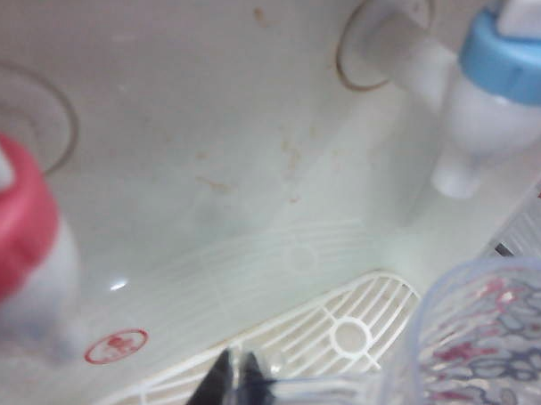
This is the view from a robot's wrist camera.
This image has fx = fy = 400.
(1) Quick one: depth of point x=458, y=314? (Unit: mm)
Solution: 202 millimeters.
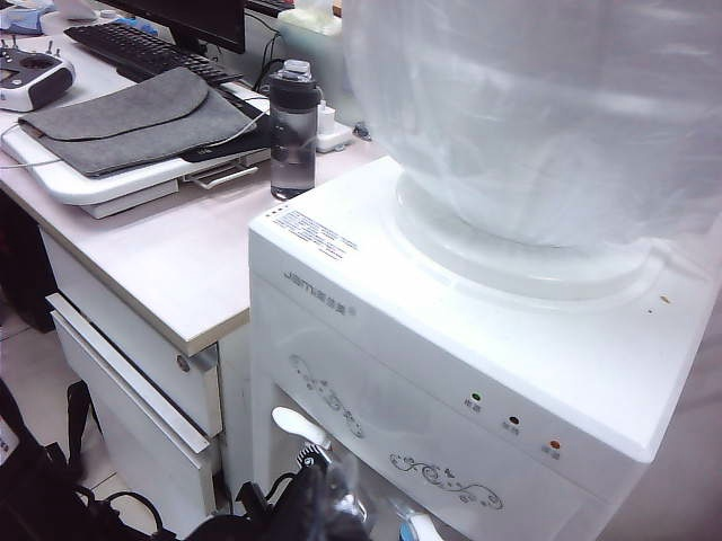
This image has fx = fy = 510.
(2) Quick one: depth of point x=465, y=295? (Unit: mm)
Solution: 334 millimeters.
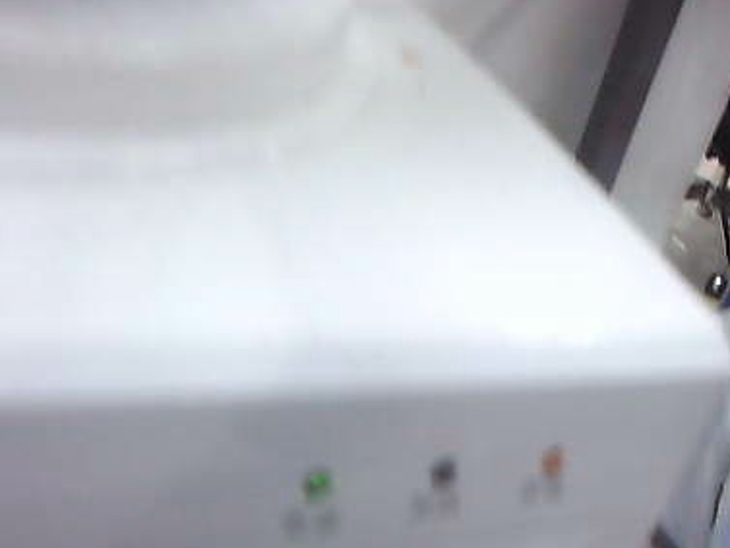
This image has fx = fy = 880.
(3) Quick one: depth of point x=589, y=66? (Unit: mm)
Solution: 471 millimeters.
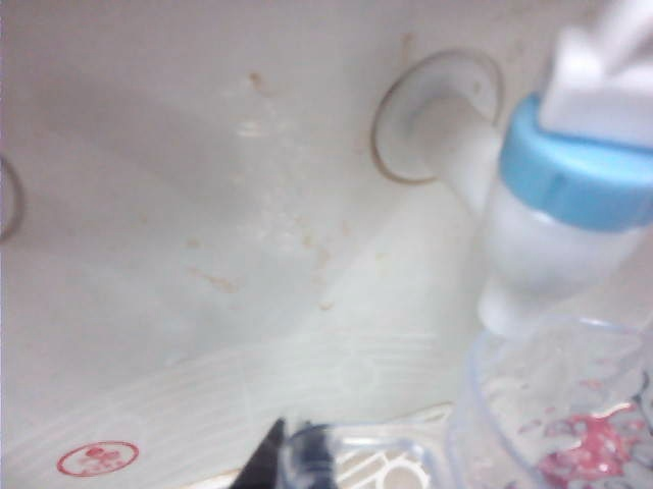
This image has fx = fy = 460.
(4) Quick one: depth of point x=506, y=199? (Unit: mm)
Solution: 70 millimeters.
